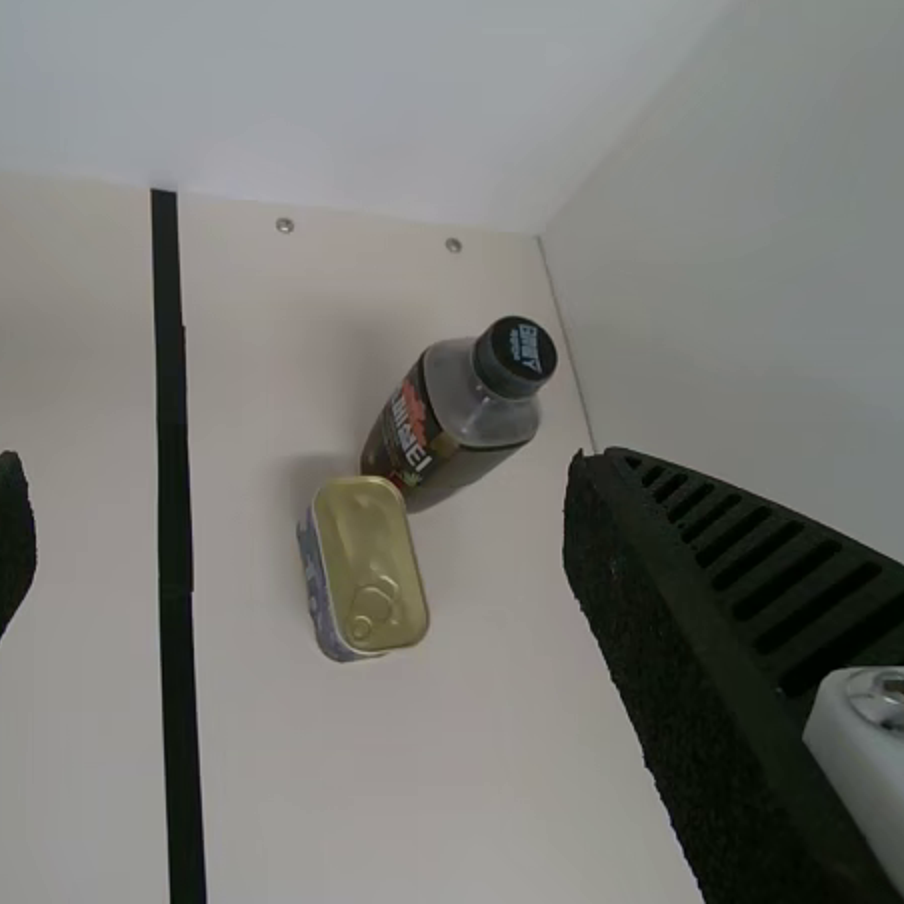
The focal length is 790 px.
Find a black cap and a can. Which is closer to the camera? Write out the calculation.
Black cap: pixel (517, 359), depth ≈ 38.5 cm
Can: pixel (369, 609), depth ≈ 42.9 cm
Compare the depths: 38.5 < 42.9
Answer: black cap
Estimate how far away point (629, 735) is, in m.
0.50
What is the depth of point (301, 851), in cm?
40.7
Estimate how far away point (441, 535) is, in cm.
51.6
